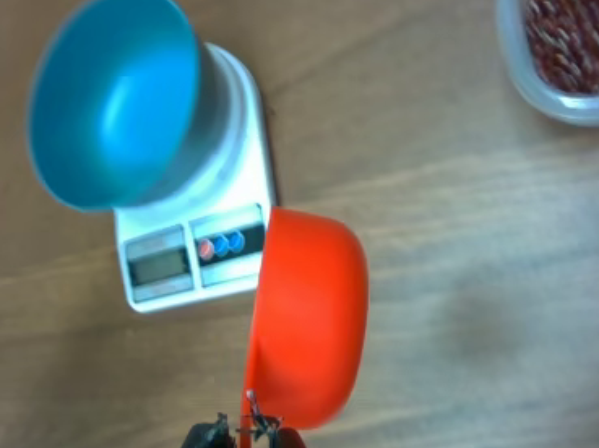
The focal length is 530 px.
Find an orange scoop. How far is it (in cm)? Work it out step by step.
Pixel: (310, 297)
Endpoints: (250, 347), (359, 362)
Size in pixels = sqrt((359 - 250)^2 + (362 - 347)^2) = 110 px
Physical size: about 2.7 cm
Depth = focal length * physical size / size in pixels = 530 * 2.7 / 110 = 13.0 cm
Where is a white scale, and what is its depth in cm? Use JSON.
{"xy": [192, 234], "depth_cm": 43.2}
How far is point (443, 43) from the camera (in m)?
0.371
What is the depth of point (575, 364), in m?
0.311
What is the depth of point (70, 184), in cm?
41.6
